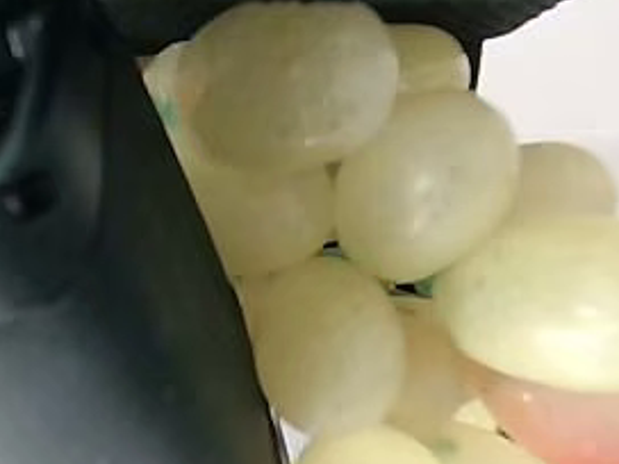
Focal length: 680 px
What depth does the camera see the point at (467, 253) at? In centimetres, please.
10.2 cm
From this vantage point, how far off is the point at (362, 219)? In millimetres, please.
98 mm
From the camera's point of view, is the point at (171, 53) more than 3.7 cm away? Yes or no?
yes
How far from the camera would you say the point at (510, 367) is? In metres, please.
0.101 m
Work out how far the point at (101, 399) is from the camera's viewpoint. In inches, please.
2.7 in
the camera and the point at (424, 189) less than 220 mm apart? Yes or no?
yes
